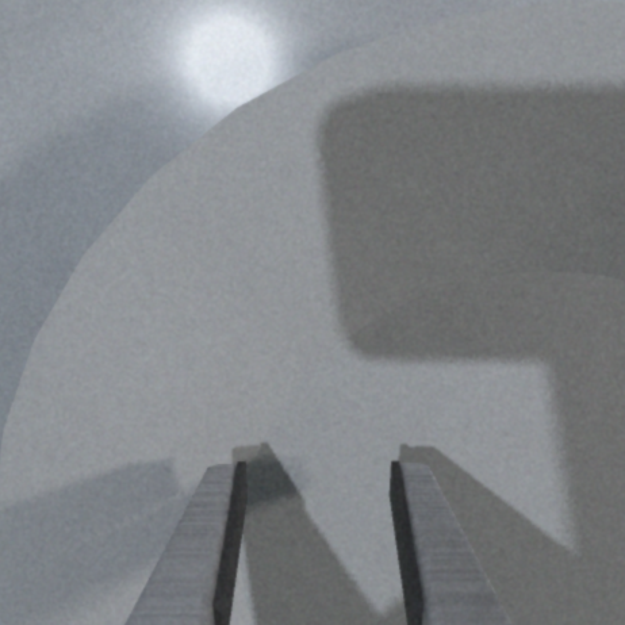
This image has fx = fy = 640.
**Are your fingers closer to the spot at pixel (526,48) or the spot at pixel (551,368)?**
the spot at pixel (551,368)

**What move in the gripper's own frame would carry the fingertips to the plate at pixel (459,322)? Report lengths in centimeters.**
right by 2.7 cm / up by 2.5 cm / forward by 1.5 cm

